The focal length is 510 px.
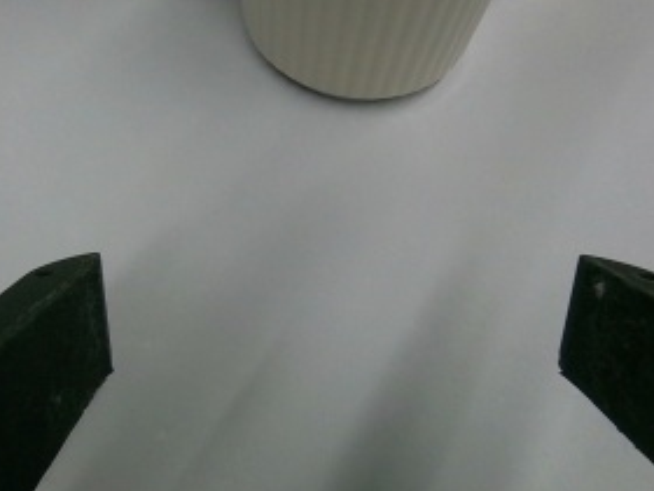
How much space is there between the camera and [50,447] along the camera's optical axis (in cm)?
7.0

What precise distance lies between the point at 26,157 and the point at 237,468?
4.61 inches

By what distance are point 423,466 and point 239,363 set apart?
0.056 m

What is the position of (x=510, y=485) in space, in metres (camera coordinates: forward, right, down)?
(0.135, 0.047, 0.062)

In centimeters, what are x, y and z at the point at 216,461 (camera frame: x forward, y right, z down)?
(12.9, -2.9, 5.6)

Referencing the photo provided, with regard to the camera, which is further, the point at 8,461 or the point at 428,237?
the point at 428,237

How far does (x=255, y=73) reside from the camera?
0.595 feet

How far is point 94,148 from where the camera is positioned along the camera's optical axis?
161 millimetres

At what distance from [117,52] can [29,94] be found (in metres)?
0.034

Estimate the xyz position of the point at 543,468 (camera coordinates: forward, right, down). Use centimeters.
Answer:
(13.8, 5.7, 5.9)

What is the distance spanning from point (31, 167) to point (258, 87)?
80 mm

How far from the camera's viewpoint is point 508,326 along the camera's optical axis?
15.4cm

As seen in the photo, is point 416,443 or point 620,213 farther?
point 620,213

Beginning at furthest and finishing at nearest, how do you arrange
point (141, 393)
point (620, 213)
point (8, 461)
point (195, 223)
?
1. point (620, 213)
2. point (195, 223)
3. point (141, 393)
4. point (8, 461)

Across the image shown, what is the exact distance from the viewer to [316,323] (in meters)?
0.147

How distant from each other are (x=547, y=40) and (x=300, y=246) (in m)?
0.135

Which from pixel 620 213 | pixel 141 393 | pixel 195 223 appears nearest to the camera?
pixel 141 393

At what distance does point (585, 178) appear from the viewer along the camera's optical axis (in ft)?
0.591

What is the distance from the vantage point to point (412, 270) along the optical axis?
157 millimetres

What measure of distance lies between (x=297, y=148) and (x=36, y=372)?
0.393 feet

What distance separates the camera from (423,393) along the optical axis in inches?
5.60

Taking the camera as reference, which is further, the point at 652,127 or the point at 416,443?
the point at 652,127

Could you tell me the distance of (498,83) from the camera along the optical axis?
0.635 feet
